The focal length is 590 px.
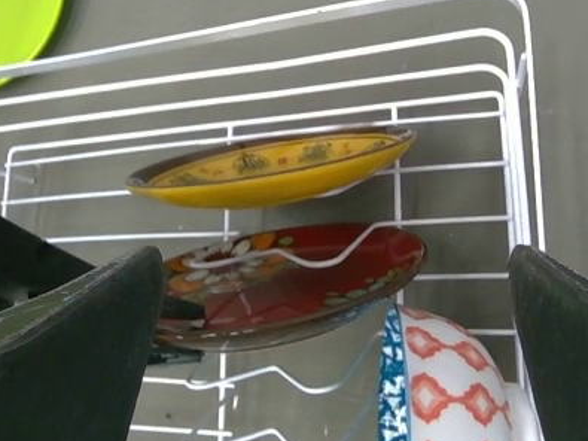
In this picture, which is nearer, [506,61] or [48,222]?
[506,61]

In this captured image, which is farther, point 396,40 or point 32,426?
point 396,40

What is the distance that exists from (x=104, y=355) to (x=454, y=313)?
24.9 cm

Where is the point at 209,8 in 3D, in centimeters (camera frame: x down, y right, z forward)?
(-16.1, -6.4, 43.9)

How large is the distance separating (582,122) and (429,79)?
9.6 centimetres

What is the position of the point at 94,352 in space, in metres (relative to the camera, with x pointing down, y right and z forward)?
(0.024, -0.037, 0.114)

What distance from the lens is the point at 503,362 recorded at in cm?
31.6

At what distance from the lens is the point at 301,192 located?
0.836 feet

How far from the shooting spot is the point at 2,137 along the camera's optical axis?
0.497 metres

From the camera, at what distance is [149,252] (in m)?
0.145

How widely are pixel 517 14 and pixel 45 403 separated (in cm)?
34.4

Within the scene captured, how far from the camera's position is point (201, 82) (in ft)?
1.410

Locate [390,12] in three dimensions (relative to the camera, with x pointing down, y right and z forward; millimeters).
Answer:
(-140, 65, 379)

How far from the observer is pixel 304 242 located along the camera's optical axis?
323 mm

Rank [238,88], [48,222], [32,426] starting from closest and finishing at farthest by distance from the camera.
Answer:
[32,426]
[238,88]
[48,222]

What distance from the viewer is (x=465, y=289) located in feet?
1.083

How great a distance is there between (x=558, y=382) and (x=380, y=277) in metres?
0.148

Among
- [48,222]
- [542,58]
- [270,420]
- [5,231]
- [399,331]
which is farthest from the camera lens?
[48,222]

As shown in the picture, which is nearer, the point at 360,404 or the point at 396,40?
the point at 360,404

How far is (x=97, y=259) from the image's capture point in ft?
1.431

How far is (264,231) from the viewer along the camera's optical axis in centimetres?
35.0

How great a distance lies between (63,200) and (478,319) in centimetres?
31.7

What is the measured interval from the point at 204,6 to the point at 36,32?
156 mm
